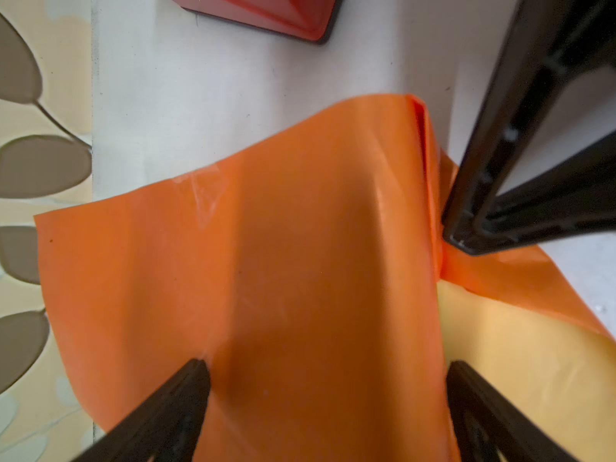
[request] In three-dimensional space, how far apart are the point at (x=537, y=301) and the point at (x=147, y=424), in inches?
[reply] 5.6 in.
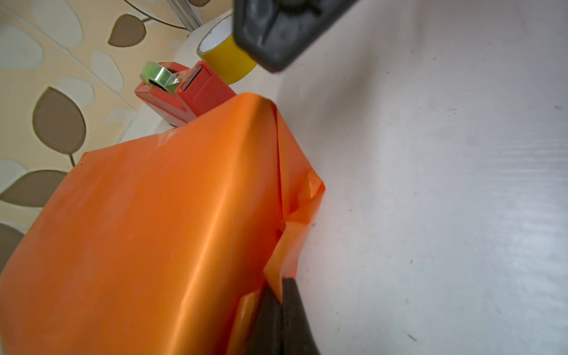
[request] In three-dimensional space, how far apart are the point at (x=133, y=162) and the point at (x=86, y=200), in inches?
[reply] 1.9 in.
